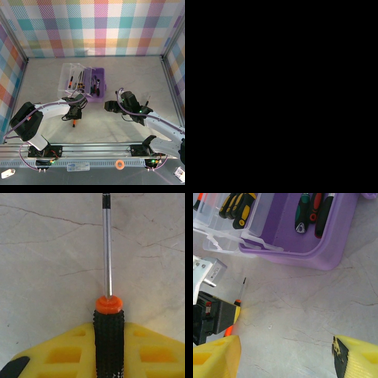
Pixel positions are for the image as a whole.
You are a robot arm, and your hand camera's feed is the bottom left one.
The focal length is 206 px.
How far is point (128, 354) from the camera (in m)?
0.065
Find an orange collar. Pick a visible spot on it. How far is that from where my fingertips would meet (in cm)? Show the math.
Where the fingertips would meet: at (110, 335), depth ≈ 9.3 cm
Orange collar: at (109, 311), depth ≈ 8.2 cm
Forward = object depth − fingertip depth = 8.2 − 9.3 = -1.1 cm
Right of the fingertips ≈ 0.0 cm
Down from the fingertips ≈ -1.3 cm
Distance = √(forward² + right² + down²) = √((-1.1)² + 0.0² + (-1.3)²) = 1.7 cm
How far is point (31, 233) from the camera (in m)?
0.083
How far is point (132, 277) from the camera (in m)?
0.086
